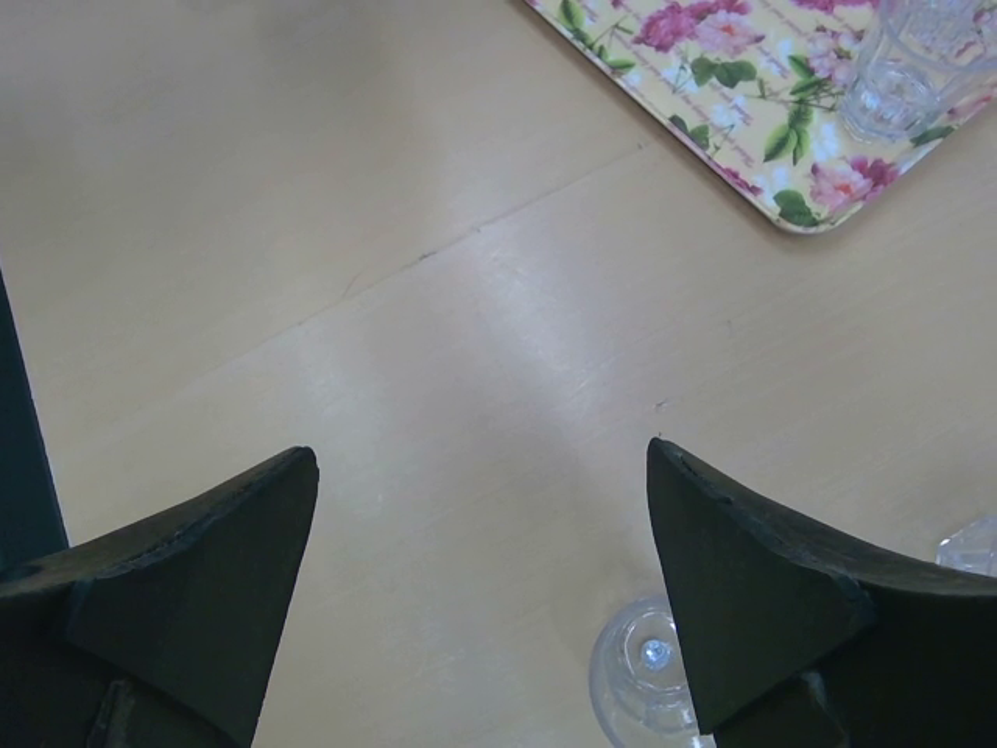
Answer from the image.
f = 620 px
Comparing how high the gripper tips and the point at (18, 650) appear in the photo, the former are higher.
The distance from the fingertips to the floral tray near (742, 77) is 313 millimetres.
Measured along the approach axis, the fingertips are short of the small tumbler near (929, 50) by 265 millimetres.
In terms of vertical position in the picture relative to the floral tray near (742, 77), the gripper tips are further down.
